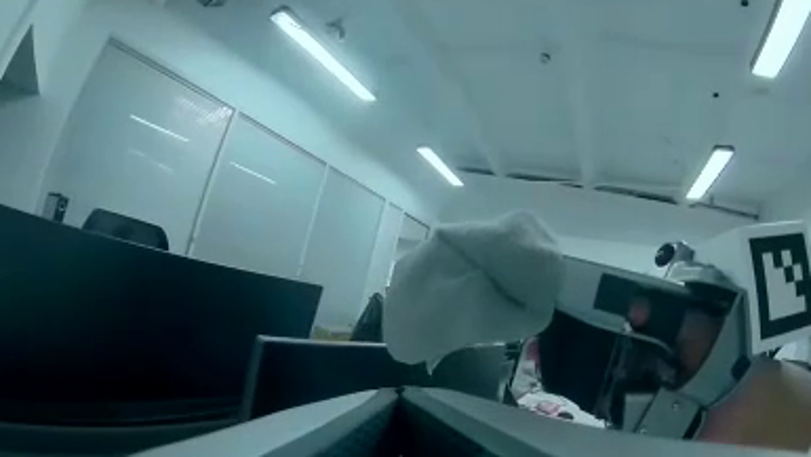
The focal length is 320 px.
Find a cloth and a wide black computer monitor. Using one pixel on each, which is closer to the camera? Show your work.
Cloth: pixel (475, 285), depth: about 18.7 cm
Wide black computer monitor: pixel (184, 323), depth: about 41.1 cm
Comparison: 18.7 < 41.1
Answer: cloth
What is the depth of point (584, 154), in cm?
369.5
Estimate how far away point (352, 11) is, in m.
2.669
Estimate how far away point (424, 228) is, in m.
5.412
